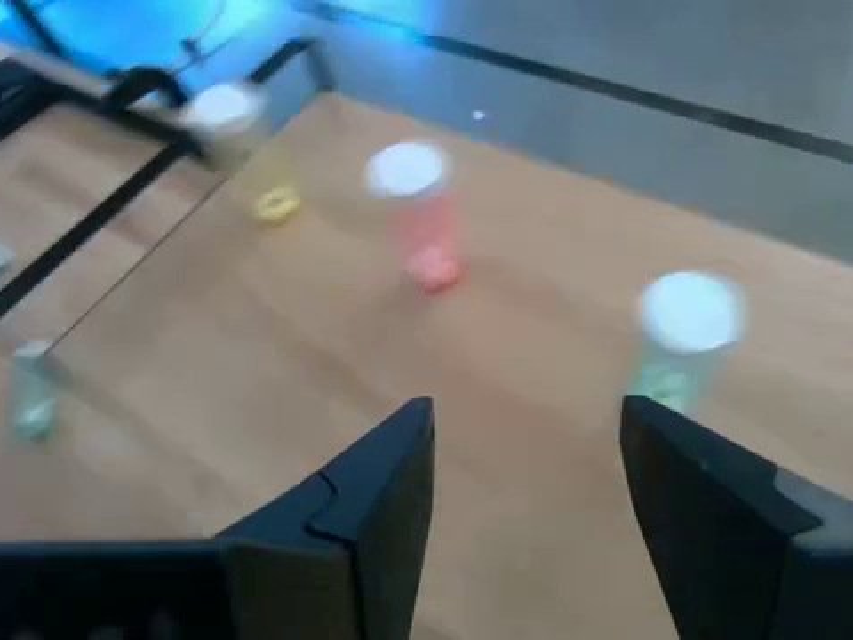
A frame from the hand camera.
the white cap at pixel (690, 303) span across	28 mm.
